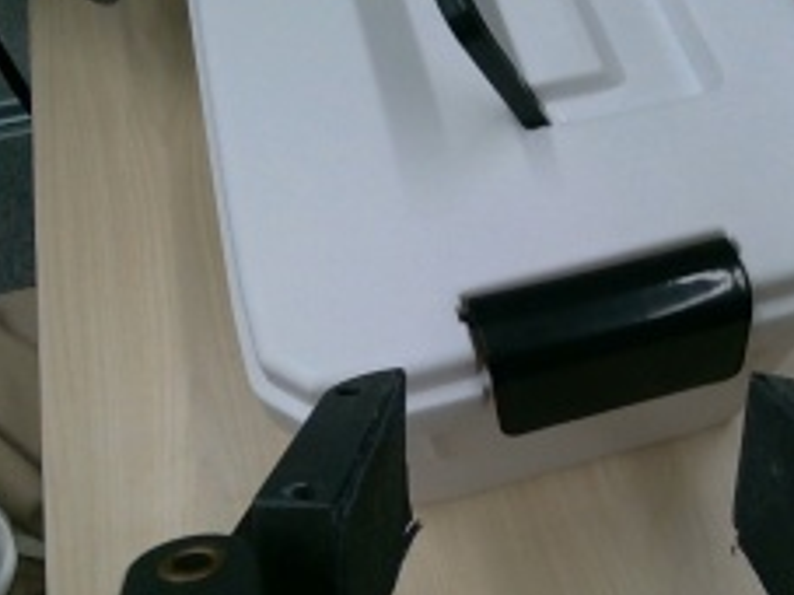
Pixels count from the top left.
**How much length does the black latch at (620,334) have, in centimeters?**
6.7 centimeters

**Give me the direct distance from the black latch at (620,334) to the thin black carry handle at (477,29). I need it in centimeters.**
7.9 centimeters

